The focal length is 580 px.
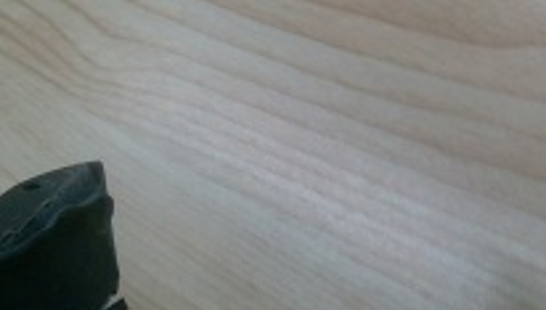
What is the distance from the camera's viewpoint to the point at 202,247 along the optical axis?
12.1 cm

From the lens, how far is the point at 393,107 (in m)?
0.131

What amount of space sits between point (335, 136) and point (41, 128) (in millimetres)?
64

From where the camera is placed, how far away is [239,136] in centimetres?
13.0

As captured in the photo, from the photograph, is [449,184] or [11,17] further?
[11,17]

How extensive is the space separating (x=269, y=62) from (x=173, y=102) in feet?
0.078

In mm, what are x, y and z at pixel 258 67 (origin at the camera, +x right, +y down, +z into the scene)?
(-3, -20, 136)

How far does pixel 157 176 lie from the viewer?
12.7 centimetres

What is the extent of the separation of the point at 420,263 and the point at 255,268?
0.111ft

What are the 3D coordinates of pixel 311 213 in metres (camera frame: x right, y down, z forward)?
(0.008, 0.012, 0.122)

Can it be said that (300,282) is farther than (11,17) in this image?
No

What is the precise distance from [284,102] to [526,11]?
0.218ft

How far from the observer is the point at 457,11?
14.0 cm

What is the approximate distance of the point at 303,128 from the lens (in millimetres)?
130

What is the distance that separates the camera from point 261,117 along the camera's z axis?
131 mm

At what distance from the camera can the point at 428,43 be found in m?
0.137

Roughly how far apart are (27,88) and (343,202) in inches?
2.95

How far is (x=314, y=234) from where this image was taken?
0.121 metres

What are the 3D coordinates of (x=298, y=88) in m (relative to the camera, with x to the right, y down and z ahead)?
(0.006, -0.015, 0.134)

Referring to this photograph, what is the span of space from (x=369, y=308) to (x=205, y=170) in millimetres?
45
